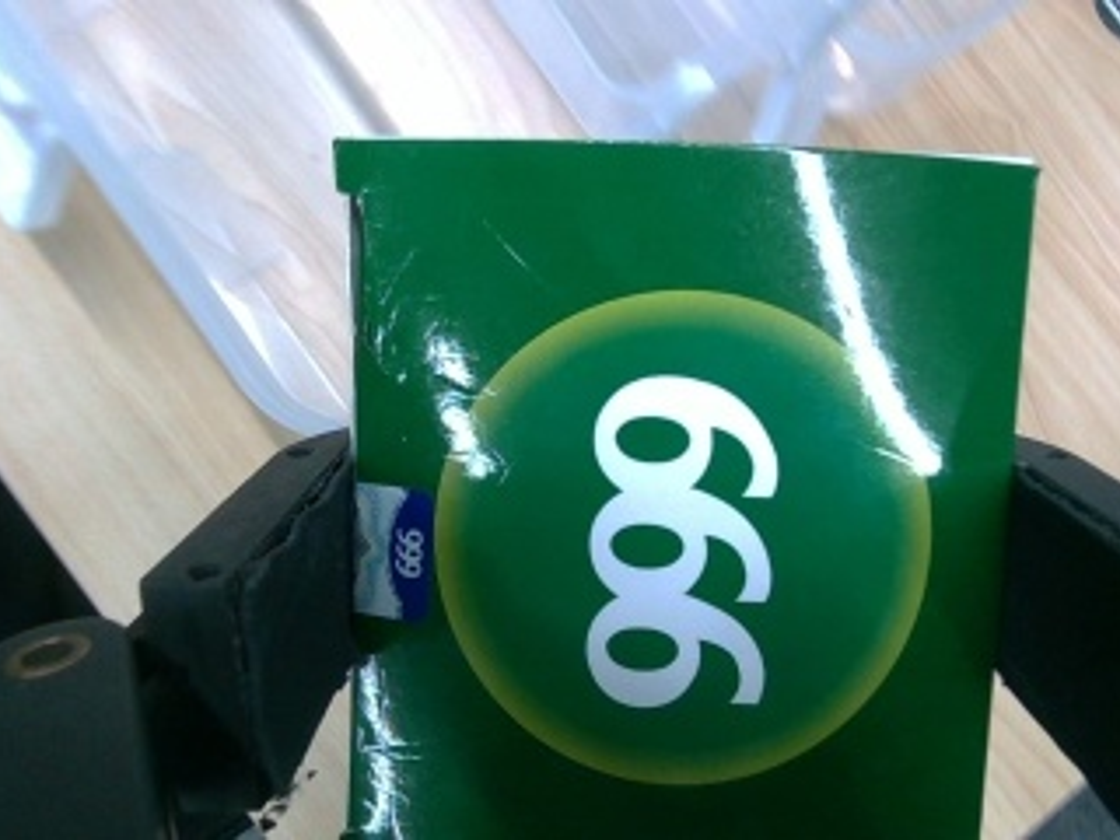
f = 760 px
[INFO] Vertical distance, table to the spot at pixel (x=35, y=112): 3.6 inches.
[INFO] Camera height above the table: 11.8 inches.
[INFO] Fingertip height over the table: 7.5 inches.
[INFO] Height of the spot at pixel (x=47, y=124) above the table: 3.4 inches.
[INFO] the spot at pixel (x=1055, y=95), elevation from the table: 0.0 inches.
